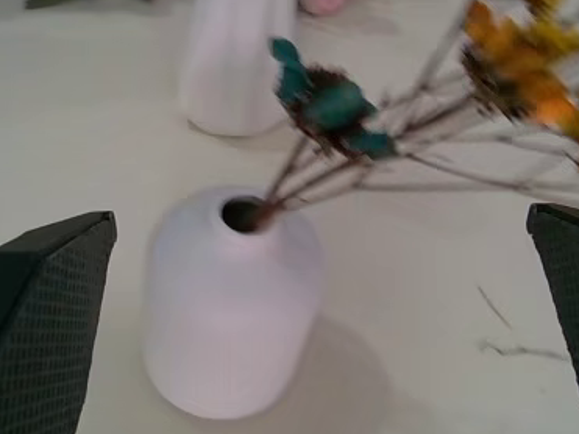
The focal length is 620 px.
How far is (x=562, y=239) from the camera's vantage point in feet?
0.314

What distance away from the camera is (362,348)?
318mm

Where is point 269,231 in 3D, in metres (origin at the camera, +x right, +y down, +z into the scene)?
(-0.008, 0.005, 0.230)

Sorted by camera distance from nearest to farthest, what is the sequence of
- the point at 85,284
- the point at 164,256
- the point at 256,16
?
the point at 85,284
the point at 164,256
the point at 256,16

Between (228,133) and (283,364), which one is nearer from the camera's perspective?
(283,364)

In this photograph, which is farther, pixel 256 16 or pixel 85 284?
pixel 256 16

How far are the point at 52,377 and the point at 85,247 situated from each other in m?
0.020

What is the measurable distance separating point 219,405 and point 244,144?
0.185 metres

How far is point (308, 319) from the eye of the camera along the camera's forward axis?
245 millimetres

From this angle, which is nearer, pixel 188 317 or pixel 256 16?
pixel 188 317

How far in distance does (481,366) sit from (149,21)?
345mm

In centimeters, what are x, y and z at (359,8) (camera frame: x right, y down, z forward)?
(6.3, -18.7, 53.9)

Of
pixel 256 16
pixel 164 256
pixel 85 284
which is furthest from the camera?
pixel 256 16

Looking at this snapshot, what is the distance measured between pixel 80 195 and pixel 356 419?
19.3 centimetres

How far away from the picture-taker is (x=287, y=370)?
0.265 meters

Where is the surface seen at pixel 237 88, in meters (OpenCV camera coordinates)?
(-0.032, -0.080, 0.378)

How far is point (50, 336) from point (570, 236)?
0.245 feet

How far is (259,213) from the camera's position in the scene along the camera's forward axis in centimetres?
23.1

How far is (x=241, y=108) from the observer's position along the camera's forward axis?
38.6 cm

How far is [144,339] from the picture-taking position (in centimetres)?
28.1

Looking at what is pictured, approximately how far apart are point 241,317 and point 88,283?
14.8 cm

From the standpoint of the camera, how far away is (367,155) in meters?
0.177

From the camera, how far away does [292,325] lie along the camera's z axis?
0.239 m
